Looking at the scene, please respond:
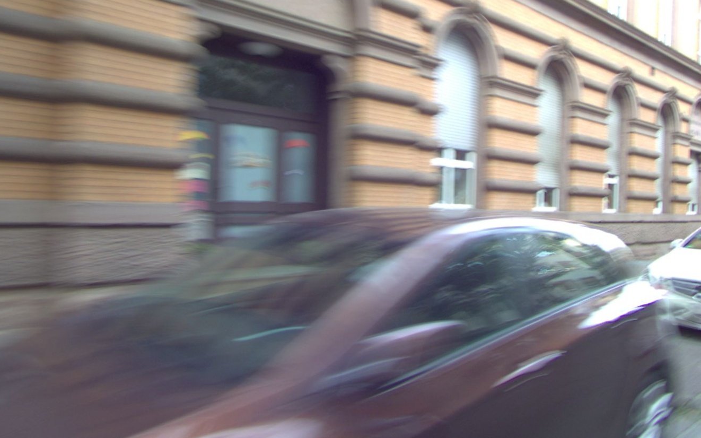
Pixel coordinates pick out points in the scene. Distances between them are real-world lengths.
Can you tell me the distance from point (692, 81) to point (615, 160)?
5.30m

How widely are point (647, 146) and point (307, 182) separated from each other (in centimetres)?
1078

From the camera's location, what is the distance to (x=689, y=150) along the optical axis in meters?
16.5

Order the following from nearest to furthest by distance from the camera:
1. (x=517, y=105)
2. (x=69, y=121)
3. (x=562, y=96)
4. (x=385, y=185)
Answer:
(x=69, y=121) → (x=385, y=185) → (x=517, y=105) → (x=562, y=96)

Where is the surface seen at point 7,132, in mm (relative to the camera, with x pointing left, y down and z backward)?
(3259, -788, -5016)

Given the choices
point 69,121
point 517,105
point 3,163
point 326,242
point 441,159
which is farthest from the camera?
point 517,105

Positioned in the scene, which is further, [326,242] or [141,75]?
[141,75]

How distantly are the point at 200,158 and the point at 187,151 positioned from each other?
0.65 ft

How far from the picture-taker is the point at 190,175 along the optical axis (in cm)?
689

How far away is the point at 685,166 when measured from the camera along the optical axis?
16344 millimetres

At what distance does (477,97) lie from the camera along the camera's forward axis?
10.1 m

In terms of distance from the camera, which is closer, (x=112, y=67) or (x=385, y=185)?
(x=112, y=67)

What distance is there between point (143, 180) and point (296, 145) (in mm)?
2759

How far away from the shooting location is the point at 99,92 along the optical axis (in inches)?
204

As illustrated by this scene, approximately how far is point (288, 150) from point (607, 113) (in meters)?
8.97

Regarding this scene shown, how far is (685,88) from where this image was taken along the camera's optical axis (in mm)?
16141

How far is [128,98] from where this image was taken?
17.7 feet

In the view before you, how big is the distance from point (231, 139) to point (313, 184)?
148 cm

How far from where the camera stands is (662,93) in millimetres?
14962

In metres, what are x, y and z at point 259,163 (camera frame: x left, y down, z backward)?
(1.30, -0.76, -7.47)

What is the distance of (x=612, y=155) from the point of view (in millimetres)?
13843

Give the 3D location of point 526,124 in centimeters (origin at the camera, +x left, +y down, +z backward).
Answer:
(-353, -182, -1050)

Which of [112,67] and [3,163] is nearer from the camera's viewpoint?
[3,163]
